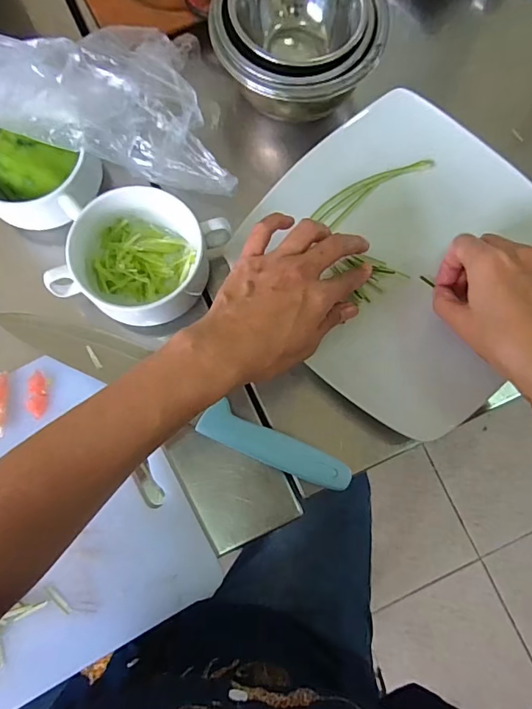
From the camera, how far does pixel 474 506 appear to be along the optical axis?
44.41 inches

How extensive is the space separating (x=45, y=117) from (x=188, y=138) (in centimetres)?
10.3

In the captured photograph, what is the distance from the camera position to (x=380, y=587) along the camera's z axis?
107.8 cm

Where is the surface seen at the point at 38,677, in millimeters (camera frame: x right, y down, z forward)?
(-164, 234, 319)

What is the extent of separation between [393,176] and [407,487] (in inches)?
36.17

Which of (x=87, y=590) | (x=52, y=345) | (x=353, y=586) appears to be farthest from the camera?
(x=353, y=586)

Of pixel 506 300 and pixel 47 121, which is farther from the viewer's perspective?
pixel 47 121

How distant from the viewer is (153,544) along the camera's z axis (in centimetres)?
34.5

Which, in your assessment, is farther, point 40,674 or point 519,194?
point 519,194

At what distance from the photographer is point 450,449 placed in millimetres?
1157

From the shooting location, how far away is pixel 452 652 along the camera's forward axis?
103.6 centimetres

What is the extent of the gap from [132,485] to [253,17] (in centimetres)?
39.7

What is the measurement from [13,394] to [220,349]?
19.3 centimetres

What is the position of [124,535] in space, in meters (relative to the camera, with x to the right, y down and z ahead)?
(-0.108, 0.140, 0.346)

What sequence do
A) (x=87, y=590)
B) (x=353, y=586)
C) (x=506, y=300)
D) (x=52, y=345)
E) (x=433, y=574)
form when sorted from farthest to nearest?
(x=433, y=574)
(x=353, y=586)
(x=52, y=345)
(x=87, y=590)
(x=506, y=300)

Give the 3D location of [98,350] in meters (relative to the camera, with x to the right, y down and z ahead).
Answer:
(-0.139, -0.002, 0.384)

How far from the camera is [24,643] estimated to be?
325 millimetres

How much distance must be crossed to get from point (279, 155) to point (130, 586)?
1.404 ft

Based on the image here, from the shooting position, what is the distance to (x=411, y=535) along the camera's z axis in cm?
112.1

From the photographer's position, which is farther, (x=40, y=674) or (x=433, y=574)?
(x=433, y=574)

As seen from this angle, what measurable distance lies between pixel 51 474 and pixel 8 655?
183mm

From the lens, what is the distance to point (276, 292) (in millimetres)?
314

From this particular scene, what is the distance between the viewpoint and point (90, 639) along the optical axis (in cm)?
32.6
